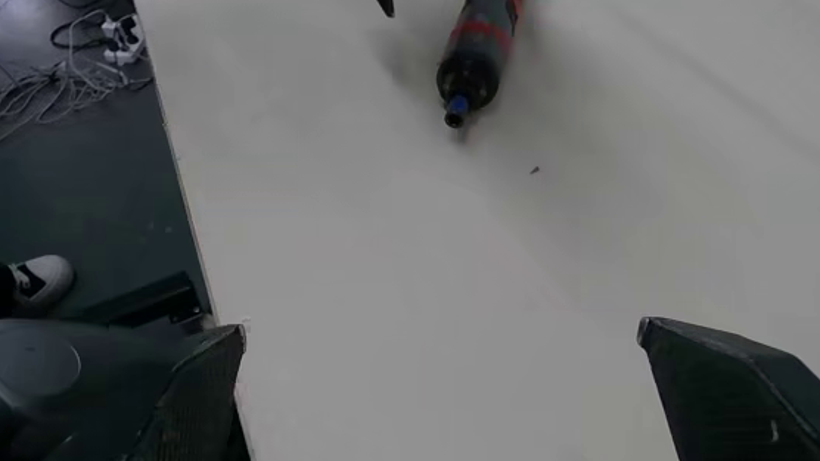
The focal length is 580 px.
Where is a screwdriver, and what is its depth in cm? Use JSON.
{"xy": [484, 27], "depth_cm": 29.6}
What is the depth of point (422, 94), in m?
0.311
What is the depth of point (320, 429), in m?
0.208
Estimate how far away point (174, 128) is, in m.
0.299
